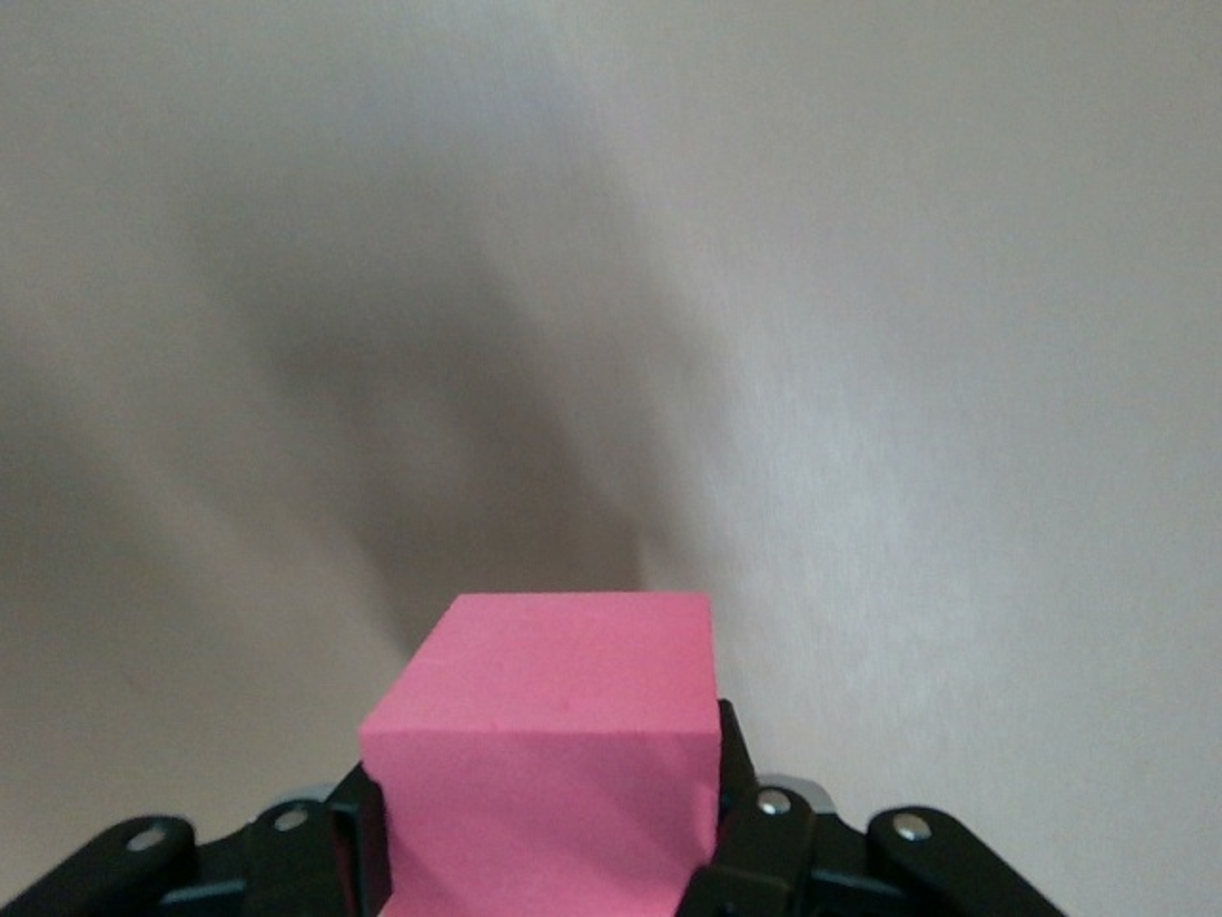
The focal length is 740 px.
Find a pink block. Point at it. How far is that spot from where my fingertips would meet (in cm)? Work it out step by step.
Where the fingertips would meet: at (566, 730), depth ≈ 16.4 cm
Pink block: at (541, 749), depth ≈ 11.2 cm
Ahead = object depth - fingertip depth = 11.2 - 16.4 = -5.2 cm
Right of the fingertips ≈ 0.0 cm
Down from the fingertips ≈ -1.6 cm
Total distance = √(ahead² + right² + down²) = √((-5.2)² + 0.0² + (-1.6)²) = 5.4 cm
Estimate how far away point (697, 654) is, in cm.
13.6
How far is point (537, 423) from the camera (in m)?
0.21
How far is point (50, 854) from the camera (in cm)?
24.0
